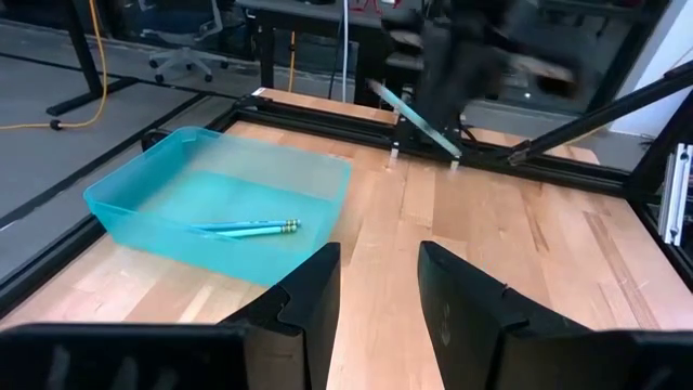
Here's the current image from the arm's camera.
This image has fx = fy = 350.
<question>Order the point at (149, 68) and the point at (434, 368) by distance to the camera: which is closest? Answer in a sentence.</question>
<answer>Depth-wise, of the point at (149, 68) and the point at (434, 368), the nearer is the point at (434, 368).</answer>
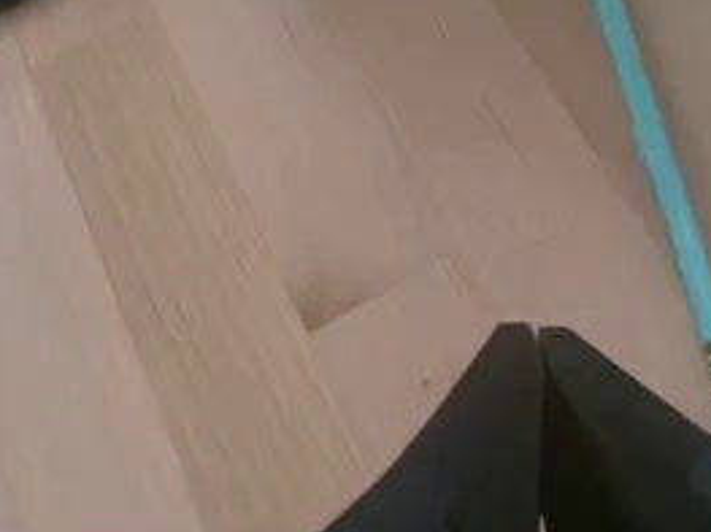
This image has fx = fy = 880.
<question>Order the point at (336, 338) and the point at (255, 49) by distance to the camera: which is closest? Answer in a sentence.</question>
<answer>Depth-wise, of the point at (336, 338) and the point at (255, 49), the nearer is the point at (336, 338).</answer>
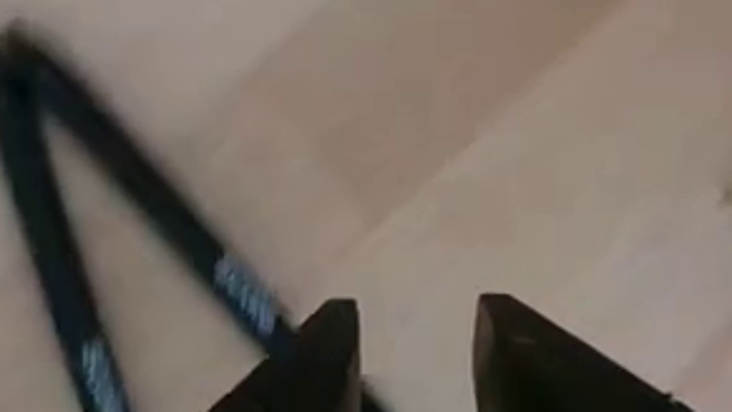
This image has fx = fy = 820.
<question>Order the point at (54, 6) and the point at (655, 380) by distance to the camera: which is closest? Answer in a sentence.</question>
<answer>Depth-wise, of the point at (54, 6) and the point at (655, 380), the nearer is the point at (54, 6).</answer>
